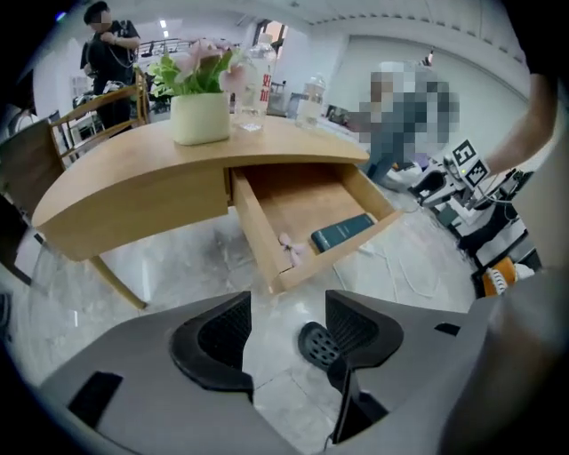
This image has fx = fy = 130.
which farther point (262,276) vs point (237,235)	Point (237,235)
point (201,225) to point (172,231) straight line	14 cm
point (180,292) observed depth	38 cm
point (262,276) to point (381,156) straight line	119 cm
depth order point (381,156) vs point (201,225) - farther	Point (381,156)
point (172,231) depth	51 cm
